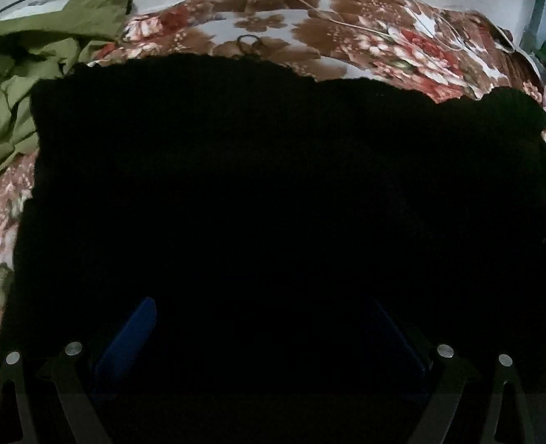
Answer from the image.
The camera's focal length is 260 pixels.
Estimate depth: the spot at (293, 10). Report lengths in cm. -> 35.7
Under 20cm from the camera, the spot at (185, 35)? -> No
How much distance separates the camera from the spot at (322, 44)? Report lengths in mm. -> 333
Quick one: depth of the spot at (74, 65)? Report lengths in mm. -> 282
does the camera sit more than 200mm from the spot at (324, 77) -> Yes
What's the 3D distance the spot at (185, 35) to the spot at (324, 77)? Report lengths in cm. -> 24.3
